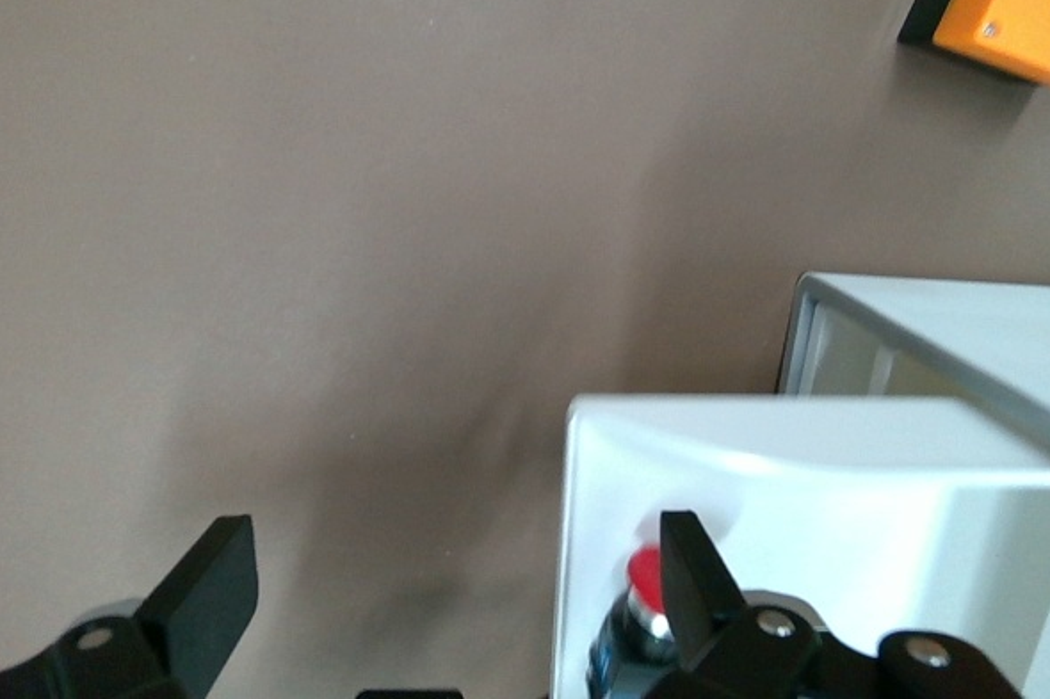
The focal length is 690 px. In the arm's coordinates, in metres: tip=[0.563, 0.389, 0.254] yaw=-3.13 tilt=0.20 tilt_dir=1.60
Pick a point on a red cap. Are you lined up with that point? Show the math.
Red cap: pixel (646, 591)
Spot straight below the gripper: (477, 242)
Error right in the image ≈ 0.068 m
Error up in the image ≈ -0.097 m
Image right, in the arm's axes = (cos(yaw), sin(yaw)) = (cos(-3.13), sin(-3.13)) = (-1.000, -0.012)
Image up, in the arm's axes = (-sin(yaw), cos(yaw)) = (0.012, -1.000)
Move = error right × image right + error up × image up = 0.068 × (-1.000, -0.012) + (-0.097) × (0.012, -1.000) = (-0.069, 0.096) m
New position = tip + move = (0.563, 0.389) + (-0.069, 0.096) = (0.494, 0.485) m
Length of the move = √((-0.069)² + 0.096²) = 0.118 m
Lined up (within 0.02 m)? 0.118 ≥ 0.02, so no
